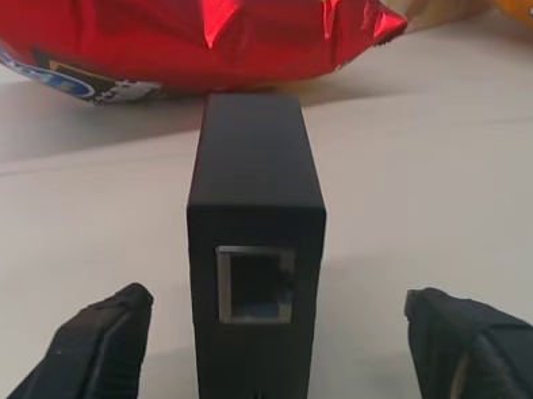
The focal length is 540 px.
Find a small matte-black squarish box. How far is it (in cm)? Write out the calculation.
Location: (256, 277)
Opposite edges: (191, 275), (318, 275)
Size in pixels = 318 - 191 = 127 px
Real size ≈ 2.0 cm
Depth = focal length × real size / size in pixels = 540 × 2.0 / 127 = 8.5 cm
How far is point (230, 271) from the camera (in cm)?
8.4
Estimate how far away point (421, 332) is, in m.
0.091
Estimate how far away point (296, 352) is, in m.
0.090
